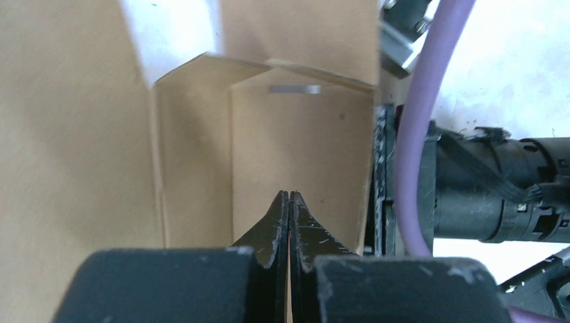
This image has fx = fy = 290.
**Work out how far point (201,232) is from point (529,235). [metres] Format: JSON**
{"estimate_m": 0.203}

**Tell me the distance between point (142,82) and point (537,177). [metres] Format: JSON**
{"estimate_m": 0.236}

**In three-dimensional space, how far apart are point (150,93) and point (145,130)? [metres] Format: JSON**
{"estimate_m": 0.025}

